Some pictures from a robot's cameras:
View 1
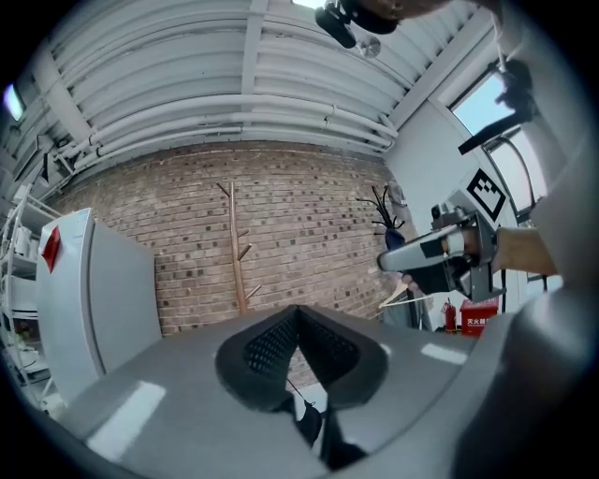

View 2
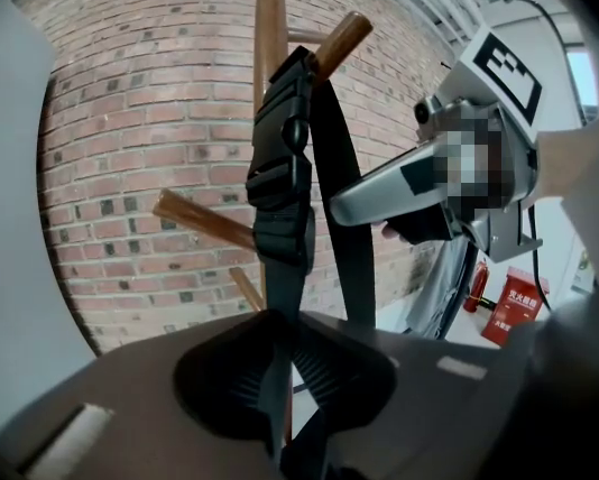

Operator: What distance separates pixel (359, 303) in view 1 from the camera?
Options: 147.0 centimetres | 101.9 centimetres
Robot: 101.9 centimetres
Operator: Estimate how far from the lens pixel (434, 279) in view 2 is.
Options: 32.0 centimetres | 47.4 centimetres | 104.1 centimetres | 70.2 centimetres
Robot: 70.2 centimetres
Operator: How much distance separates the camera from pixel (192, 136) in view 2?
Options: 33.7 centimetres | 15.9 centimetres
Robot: 33.7 centimetres
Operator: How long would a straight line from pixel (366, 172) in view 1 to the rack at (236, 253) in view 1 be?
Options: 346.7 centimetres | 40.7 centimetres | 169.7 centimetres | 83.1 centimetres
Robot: 169.7 centimetres
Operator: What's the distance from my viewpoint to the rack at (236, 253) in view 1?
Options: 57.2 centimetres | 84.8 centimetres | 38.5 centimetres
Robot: 57.2 centimetres
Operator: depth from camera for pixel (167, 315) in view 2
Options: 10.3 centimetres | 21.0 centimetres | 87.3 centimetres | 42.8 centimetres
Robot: 42.8 centimetres
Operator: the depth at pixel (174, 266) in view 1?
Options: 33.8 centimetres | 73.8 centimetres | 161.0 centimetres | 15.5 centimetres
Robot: 73.8 centimetres
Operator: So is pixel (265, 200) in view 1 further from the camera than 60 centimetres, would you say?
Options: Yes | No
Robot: Yes
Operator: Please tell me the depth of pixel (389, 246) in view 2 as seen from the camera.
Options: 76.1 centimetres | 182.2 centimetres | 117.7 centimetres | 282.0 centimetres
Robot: 76.1 centimetres
